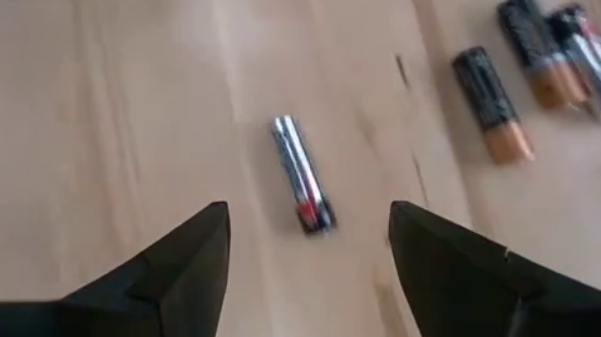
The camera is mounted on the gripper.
Input: How far away from the viewer does point column 580, row 144 sit? Reply in plain English.
Output: 16.9 cm from the camera.
Input: In this picture, how far from the camera is the silvery battery @ column 304, row 173? Reply in plain English.
Output: Roughly 16.4 cm.
Input: Camera-to-point column 245, row 155 range? Reply in plain English.
Output: Around 17.8 cm.
Input: How far back from the lens is point column 67, row 63? Reply in plain English.
Output: Looks like 18.8 cm.
Input: distance camera point column 466, row 51
Reply in plain English.
Output: Approximately 16.6 cm.
